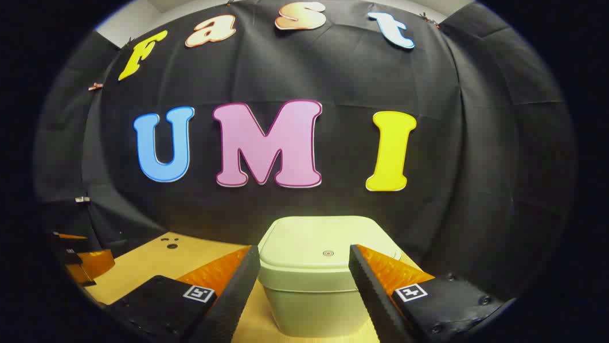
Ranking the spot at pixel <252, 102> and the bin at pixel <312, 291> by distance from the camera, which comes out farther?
spot at pixel <252, 102>

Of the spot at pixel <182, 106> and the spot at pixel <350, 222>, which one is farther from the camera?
spot at pixel <182, 106>

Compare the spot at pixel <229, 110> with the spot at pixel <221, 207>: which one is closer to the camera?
spot at pixel <229, 110>

